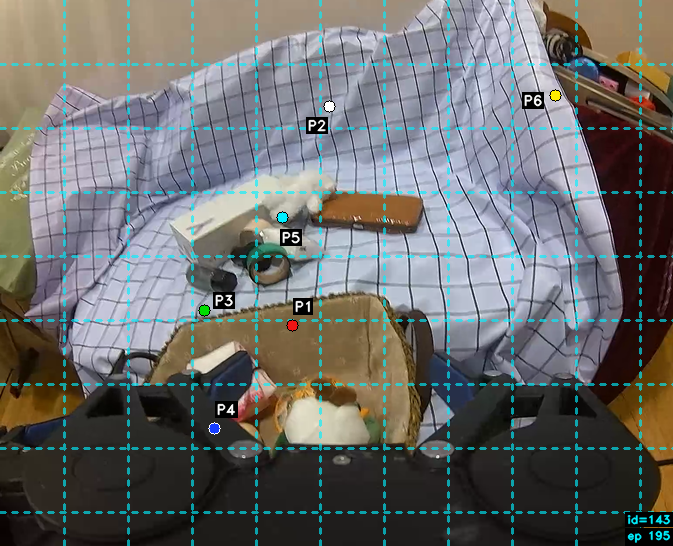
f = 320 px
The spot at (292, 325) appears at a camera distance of 13 inches.
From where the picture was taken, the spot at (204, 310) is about 14 inches away.
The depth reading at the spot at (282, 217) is 17 inches.
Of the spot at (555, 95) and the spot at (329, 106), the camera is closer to the spot at (555, 95).
